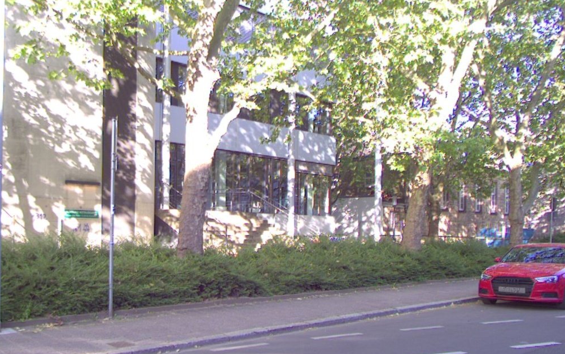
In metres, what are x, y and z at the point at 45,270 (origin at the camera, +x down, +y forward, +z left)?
(1.49, 8.87, 3.98)

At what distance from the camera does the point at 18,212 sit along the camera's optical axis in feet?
51.3

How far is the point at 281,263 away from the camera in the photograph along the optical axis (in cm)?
1321

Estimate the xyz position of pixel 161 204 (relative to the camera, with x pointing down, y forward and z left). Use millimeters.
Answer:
(964, 20780, 4552)

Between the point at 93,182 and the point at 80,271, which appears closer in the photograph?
the point at 80,271

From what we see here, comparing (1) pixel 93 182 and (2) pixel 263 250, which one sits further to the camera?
(1) pixel 93 182

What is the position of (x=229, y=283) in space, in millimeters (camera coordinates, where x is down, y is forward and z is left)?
(2061, 11226, 1078)

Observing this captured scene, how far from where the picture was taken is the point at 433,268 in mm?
17351

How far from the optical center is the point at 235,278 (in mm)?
11321

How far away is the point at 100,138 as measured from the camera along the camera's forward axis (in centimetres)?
1794

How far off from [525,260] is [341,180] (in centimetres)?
3221

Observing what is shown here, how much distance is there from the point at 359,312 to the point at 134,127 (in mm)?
11172

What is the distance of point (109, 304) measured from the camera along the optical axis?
8980 mm

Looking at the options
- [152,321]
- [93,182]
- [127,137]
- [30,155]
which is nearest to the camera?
[152,321]

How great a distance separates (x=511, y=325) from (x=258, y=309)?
14.1 ft

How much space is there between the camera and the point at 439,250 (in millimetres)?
18435

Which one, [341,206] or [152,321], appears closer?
[152,321]

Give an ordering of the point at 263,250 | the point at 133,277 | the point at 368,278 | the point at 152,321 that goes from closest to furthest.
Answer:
the point at 152,321, the point at 133,277, the point at 263,250, the point at 368,278

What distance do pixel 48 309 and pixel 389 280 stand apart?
32.5 feet

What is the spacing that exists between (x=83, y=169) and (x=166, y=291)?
8870 millimetres

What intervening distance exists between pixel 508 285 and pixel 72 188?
12352mm

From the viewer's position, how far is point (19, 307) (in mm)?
7990

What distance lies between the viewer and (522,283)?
42.9ft
